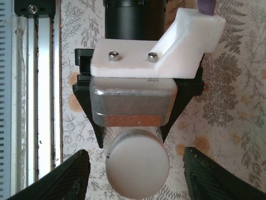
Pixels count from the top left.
Operator: Estimate the distance between the camera and the white cap located at (137, 164). I need it in m. Tell me briefly.
Robot: About 0.093 m from the camera.
